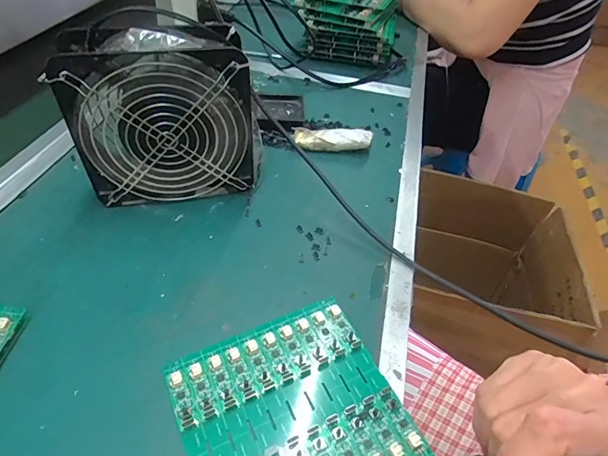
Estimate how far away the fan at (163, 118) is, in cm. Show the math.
Opposite edges: (38, 81), (250, 81)
Physical span ≈ 19.3 cm
Span in the image = 250 − 38 = 212 px
Focal length ≈ 400 px
Depth = focal length × physical span ÷ span in the image = 400 × 19.3 ÷ 212 = 36.4 cm
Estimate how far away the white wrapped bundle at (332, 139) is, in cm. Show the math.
Opposite edges: (292, 137), (372, 139)
Physical span ≈ 9.5 cm
Span in the image = √((372 − 292)² + (139 − 137)²) = 80 px
Depth = focal length × physical span ÷ span in the image = 400 × 9.5 ÷ 80 = 47.5 cm
